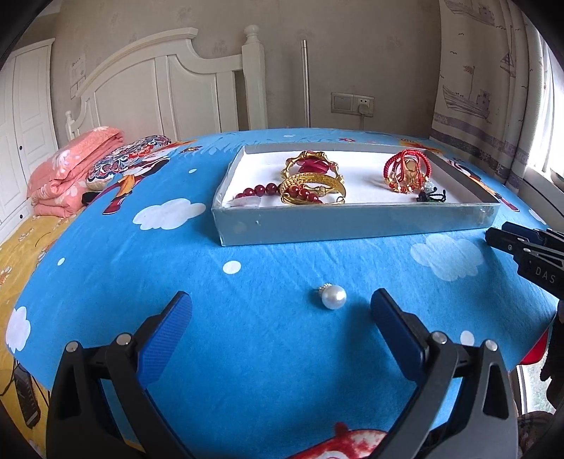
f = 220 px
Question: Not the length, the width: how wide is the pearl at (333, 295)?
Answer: I'd put it at 1.4 centimeters.

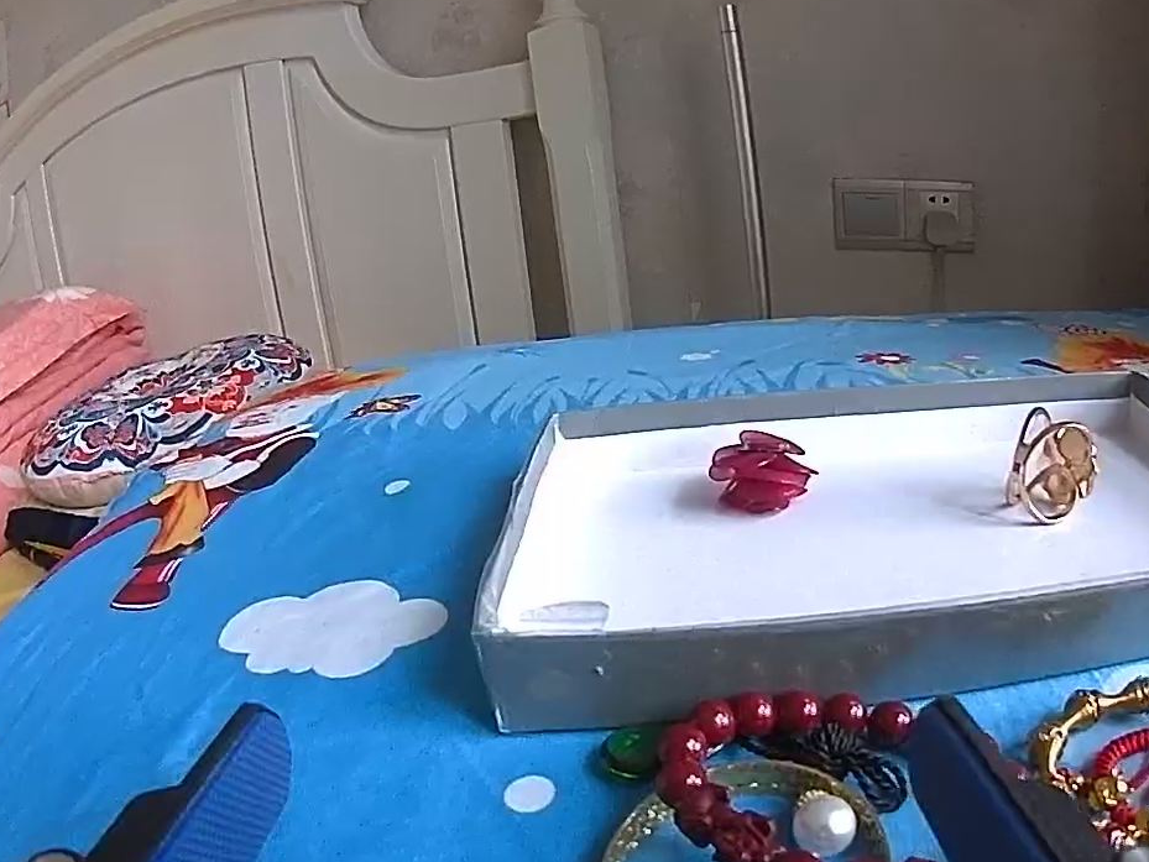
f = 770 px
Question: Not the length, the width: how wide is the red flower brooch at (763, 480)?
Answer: I'd put it at 3.7 centimeters.

